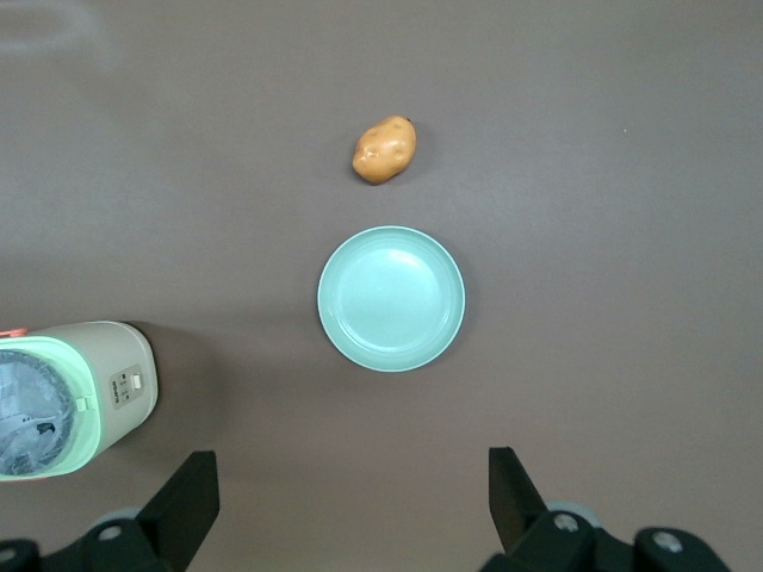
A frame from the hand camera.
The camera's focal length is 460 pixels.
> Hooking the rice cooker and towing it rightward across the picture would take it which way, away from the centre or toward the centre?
toward the centre
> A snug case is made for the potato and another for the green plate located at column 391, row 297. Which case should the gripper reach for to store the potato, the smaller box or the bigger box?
the smaller box
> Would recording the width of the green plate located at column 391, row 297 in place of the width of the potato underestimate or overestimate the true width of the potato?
overestimate
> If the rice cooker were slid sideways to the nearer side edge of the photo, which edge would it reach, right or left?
left
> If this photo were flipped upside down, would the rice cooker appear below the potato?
no
